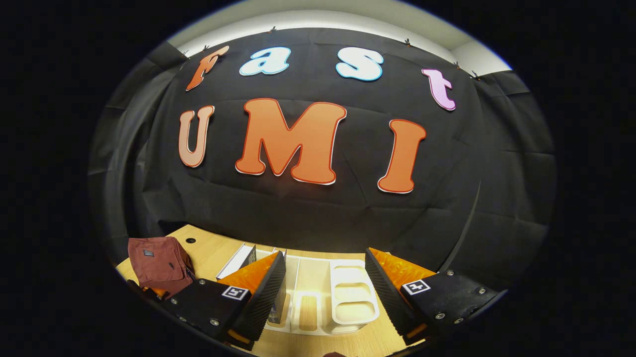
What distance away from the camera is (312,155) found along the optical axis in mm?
492

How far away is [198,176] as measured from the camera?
21.27 inches

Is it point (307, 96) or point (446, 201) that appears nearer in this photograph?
point (307, 96)

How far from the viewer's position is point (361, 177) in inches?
20.29

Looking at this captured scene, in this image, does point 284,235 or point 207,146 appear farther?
point 284,235

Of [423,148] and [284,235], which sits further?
[284,235]

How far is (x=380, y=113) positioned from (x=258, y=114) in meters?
0.410

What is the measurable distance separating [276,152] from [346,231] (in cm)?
42.1

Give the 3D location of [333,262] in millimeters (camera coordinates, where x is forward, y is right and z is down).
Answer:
(351, 34, 222)

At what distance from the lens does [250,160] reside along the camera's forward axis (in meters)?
0.507

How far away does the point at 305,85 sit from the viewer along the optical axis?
1.516 feet

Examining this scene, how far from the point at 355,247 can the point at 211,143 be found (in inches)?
29.96

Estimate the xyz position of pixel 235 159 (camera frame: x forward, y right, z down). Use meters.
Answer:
(0.511, -0.299, -0.094)

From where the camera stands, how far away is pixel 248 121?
47.8 cm

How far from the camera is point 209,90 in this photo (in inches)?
17.52

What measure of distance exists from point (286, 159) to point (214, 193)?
1.152 ft

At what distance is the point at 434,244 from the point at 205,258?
3.469 ft

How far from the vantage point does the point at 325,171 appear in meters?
0.505

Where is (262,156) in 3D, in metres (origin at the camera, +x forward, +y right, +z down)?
(0.502, -0.190, -0.100)

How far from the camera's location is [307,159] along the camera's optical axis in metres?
0.496

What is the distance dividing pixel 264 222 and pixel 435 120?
0.833 metres
